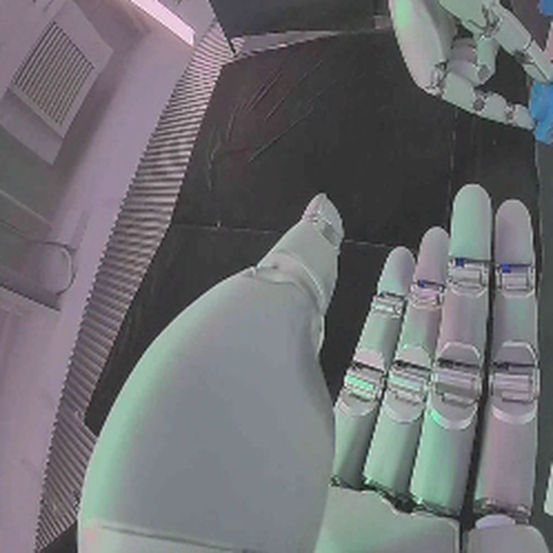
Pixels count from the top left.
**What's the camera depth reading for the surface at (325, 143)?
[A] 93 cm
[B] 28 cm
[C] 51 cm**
A

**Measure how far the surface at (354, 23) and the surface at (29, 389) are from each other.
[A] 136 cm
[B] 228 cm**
B

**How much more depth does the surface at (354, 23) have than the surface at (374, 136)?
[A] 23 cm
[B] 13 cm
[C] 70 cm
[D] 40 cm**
A

